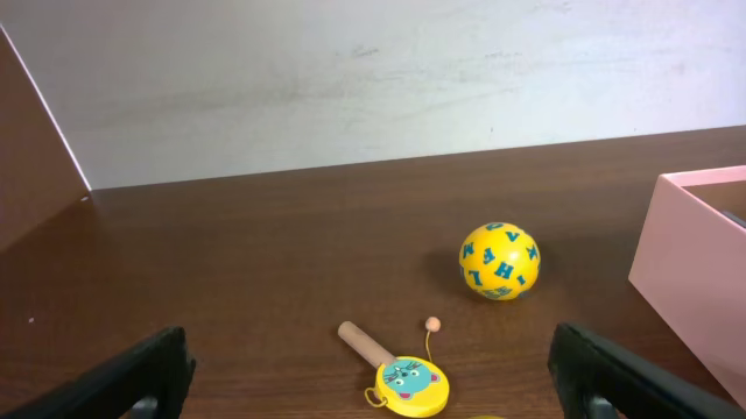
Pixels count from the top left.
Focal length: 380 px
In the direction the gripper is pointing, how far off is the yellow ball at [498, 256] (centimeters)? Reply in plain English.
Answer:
The approach-axis offset between the TCP and the yellow ball at [498, 256] is 18.1 cm.
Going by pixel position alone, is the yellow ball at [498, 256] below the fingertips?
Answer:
No.
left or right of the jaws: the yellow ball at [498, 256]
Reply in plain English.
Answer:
Compared with the jaws, the yellow ball at [498, 256] is off to the right.
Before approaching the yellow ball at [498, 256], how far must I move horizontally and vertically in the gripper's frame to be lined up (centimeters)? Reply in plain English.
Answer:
The in-plane displacement from the gripper axis to the yellow ball at [498, 256] amounts to 9.8 cm right and 9.2 cm down.
